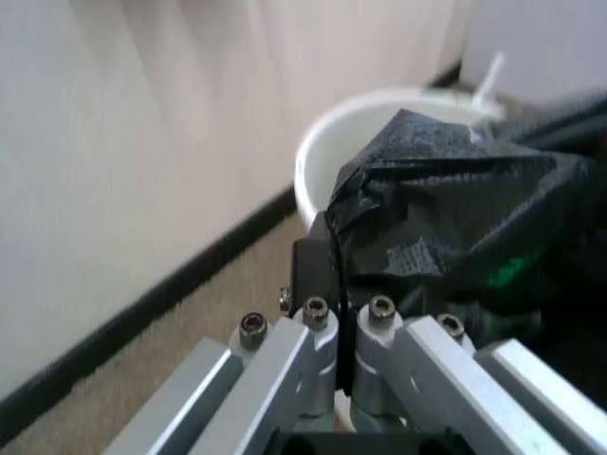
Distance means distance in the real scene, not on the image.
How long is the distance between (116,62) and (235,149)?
0.692 ft

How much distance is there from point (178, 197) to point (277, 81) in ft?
0.77

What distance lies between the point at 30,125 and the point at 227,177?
0.904 feet

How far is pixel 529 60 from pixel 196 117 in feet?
3.07

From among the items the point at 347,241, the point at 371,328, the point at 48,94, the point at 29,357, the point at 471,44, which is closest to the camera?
the point at 371,328

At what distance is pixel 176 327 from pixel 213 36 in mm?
365

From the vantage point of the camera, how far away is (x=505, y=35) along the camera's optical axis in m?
0.89

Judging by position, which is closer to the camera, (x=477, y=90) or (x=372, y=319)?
(x=372, y=319)

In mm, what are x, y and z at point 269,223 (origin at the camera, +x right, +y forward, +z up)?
(-68, 666, 15)

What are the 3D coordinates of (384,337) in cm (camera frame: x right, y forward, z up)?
(2.5, 9.1, -2.3)

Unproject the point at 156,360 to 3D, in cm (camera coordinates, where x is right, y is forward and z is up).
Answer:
(-23.7, 50.1, -15.7)

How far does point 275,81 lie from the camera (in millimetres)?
558

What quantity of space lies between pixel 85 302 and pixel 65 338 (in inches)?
1.89

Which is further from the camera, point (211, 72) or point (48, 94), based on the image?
point (211, 72)

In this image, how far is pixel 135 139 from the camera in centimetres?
42.6

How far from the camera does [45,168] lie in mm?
366

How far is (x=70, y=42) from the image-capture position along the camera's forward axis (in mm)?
341

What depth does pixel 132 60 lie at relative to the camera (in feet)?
1.28

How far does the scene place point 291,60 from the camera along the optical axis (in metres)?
0.57

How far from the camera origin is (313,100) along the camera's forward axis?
25.21 inches

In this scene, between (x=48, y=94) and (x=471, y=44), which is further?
(x=471, y=44)

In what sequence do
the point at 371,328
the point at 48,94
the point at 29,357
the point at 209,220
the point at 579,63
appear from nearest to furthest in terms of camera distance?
the point at 371,328
the point at 48,94
the point at 29,357
the point at 209,220
the point at 579,63

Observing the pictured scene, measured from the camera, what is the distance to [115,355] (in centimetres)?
50.7
